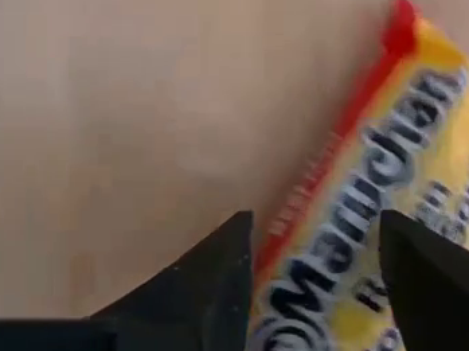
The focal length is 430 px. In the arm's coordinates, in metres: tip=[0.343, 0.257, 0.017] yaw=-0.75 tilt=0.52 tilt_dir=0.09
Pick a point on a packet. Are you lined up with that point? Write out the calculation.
Packet: at (405, 163)
Where the gripper would land: (320, 225)
Offset right in the picture ≈ 0.022 m
Offset up in the picture ≈ 0.015 m
Picture right, in the arm's axes = (cos(yaw), sin(yaw)) = (cos(-0.75), sin(-0.75)) = (0.732, -0.682)
Picture up, in the arm's axes = (-sin(yaw), cos(yaw)) = (0.682, 0.732)
Move = offset right × picture right + offset up × picture up = 0.022 × (0.732, -0.682) + 0.015 × (0.682, 0.732) = (0.026, -0.004) m
Goal = tip + move = (0.343, 0.257) + (0.026, -0.004) = (0.369, 0.253) m
Distance to move = √(0.026² + (-0.004)²) = 0.026 m
Lined up (within 0.02 m)? 0.026 ≥ 0.02, so no
